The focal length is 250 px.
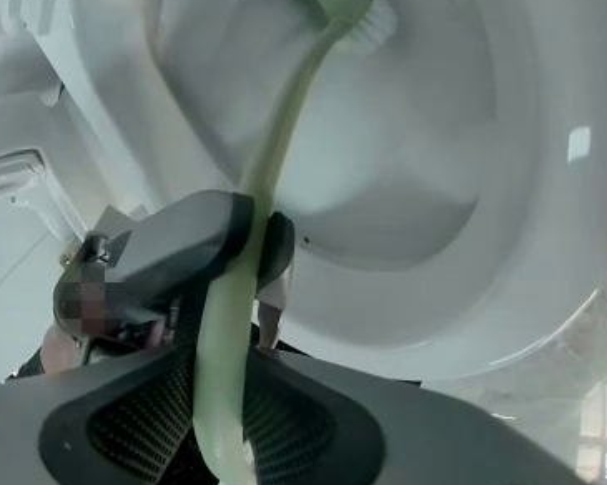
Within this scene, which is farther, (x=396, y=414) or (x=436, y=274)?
(x=436, y=274)

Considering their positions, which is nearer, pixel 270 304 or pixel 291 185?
pixel 270 304

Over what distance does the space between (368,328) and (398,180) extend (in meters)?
0.162

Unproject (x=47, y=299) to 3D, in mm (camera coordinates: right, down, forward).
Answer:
(-2507, 661, 1651)

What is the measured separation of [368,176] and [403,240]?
0.259 feet

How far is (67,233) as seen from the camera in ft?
4.914

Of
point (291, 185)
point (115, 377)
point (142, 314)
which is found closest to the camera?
point (115, 377)

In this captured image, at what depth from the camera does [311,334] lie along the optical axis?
0.216 metres

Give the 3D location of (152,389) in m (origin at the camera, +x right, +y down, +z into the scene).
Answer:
(-0.047, 0.051, 0.068)

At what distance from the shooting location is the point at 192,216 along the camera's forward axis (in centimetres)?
8.6

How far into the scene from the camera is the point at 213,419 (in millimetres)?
89

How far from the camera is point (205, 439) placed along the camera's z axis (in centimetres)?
8.8

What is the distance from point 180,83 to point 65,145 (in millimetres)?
766

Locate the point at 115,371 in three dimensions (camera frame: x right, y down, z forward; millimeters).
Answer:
(-60, 46, 64)

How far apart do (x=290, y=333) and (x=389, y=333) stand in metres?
0.091

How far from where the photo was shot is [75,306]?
113 mm

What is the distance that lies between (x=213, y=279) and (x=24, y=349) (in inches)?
127.33

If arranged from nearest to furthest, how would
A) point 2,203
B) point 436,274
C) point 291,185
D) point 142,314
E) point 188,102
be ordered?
1. point 142,314
2. point 436,274
3. point 188,102
4. point 291,185
5. point 2,203

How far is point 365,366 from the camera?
201 mm

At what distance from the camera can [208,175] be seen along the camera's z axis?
0.240 metres

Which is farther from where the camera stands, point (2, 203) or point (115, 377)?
point (2, 203)

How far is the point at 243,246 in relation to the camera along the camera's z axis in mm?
86

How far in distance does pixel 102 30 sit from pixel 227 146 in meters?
0.187
